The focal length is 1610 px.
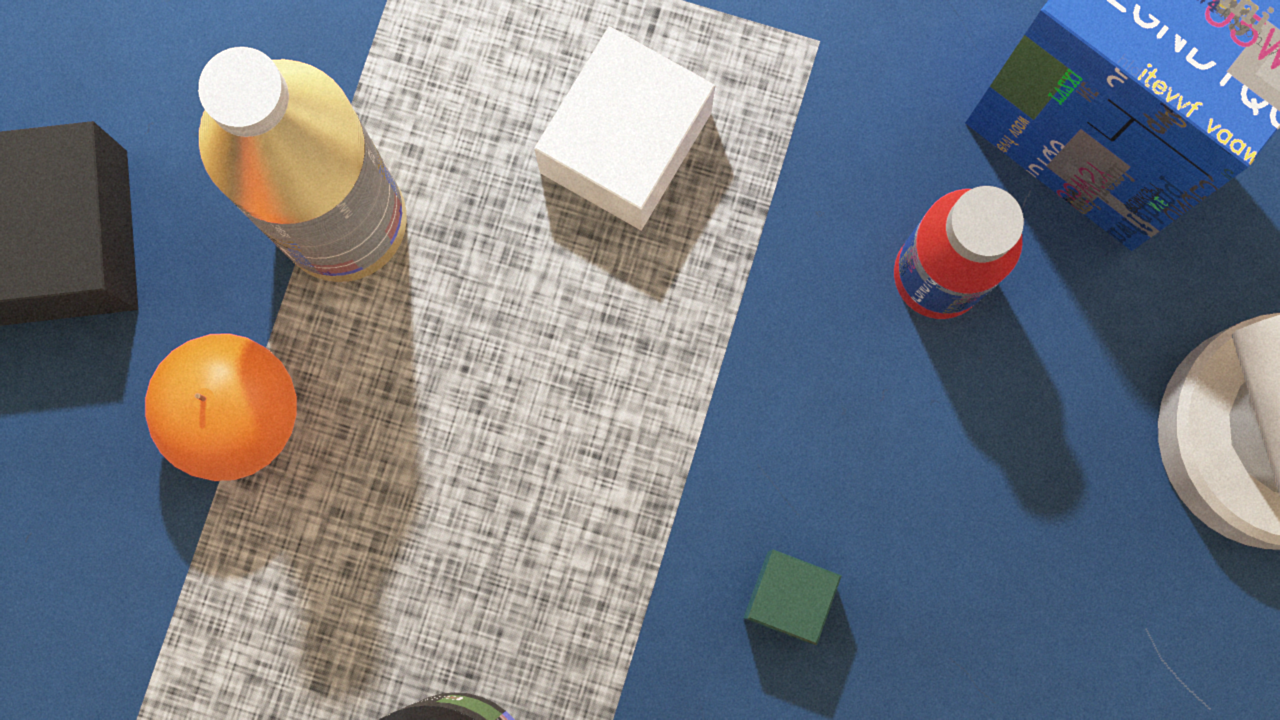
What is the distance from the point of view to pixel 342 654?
754 mm

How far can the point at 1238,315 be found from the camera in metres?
0.778

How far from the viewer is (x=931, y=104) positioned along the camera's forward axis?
2.605 feet

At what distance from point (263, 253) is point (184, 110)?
0.083m

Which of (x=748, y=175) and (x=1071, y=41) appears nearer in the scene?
(x=1071, y=41)

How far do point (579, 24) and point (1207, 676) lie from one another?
434 millimetres

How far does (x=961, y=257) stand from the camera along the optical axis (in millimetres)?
688

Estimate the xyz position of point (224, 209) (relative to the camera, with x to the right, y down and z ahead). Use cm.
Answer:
(-20.3, -7.3, 78.6)

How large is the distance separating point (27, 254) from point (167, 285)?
0.232ft

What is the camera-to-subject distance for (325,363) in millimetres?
775

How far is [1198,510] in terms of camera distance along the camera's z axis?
0.750m

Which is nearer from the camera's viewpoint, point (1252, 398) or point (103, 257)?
point (1252, 398)

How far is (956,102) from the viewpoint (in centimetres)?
79.4

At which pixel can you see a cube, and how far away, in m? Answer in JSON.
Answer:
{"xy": [792, 597], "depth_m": 0.725}

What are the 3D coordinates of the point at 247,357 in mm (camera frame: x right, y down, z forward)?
(-176, -1, 722)

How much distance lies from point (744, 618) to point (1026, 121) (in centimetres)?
26.4

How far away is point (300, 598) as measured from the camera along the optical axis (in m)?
0.758
